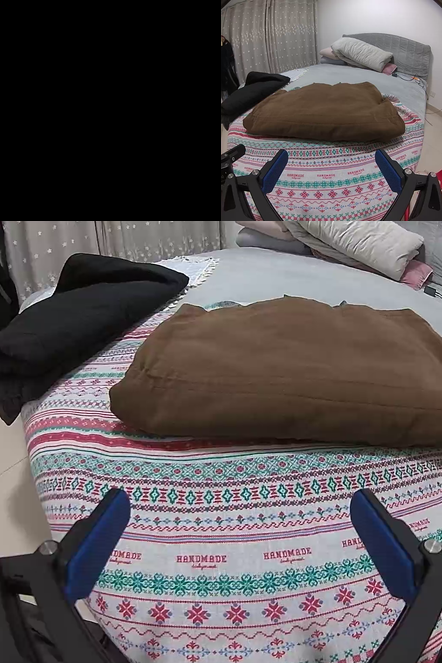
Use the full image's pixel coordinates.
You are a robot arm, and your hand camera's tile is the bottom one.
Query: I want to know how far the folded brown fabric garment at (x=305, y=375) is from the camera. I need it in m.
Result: 0.280
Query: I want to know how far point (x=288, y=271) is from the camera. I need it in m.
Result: 0.902
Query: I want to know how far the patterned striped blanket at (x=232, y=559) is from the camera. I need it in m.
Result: 0.199
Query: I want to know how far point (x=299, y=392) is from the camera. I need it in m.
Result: 0.270
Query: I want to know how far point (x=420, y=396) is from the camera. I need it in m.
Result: 0.265
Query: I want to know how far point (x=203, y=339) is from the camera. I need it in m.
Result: 0.339
